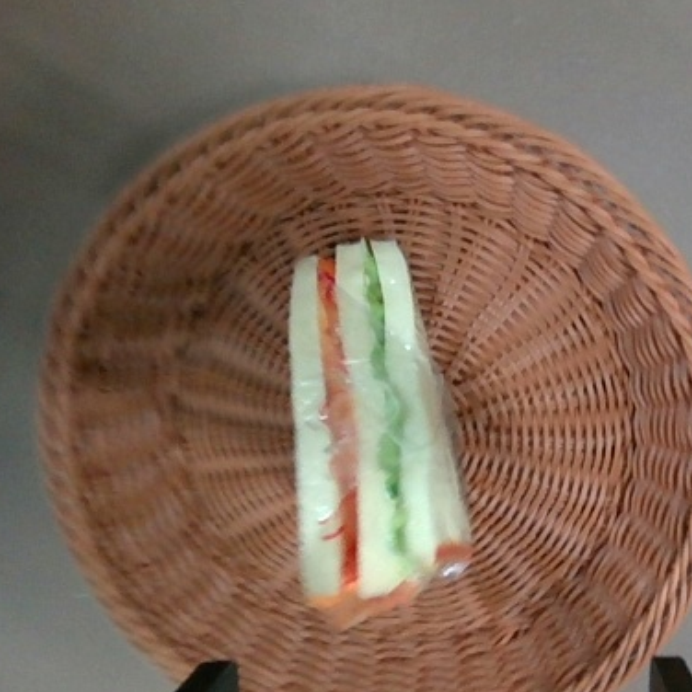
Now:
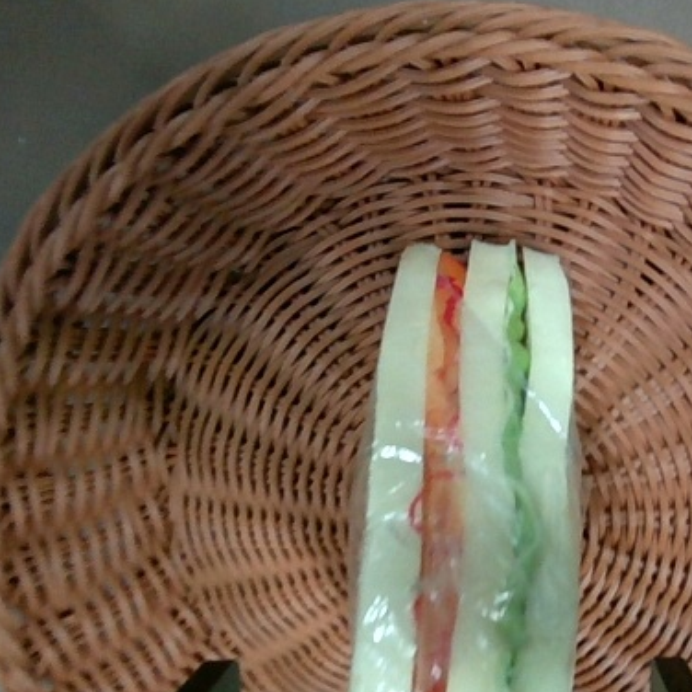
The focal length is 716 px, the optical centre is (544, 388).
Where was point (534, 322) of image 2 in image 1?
[385, 286]
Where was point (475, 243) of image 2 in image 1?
[339, 247]
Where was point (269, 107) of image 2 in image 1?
[179, 202]
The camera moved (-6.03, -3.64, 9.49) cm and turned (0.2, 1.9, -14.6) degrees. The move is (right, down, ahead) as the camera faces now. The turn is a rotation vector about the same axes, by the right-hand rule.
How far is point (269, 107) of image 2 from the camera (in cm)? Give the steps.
Same point in image 1: (179, 202)
Lens distortion: small
Without the rotation = (179, 202) rotated by (-0.2, -1.9, 14.6) degrees = (209, 111)
Disparity in x = 209 - 269 = -60 px
Pixels from centre = 209 - 544 = -335 px
Depth = (focal length · move right - pixels from centre · move ahead) / disparity = (716 · (-6.03) - (-335) · 9.49) / (-60) = (-4317.48 - (-3179.15)) / (-60) = -1138.33 / (-60) = 19.0 cm
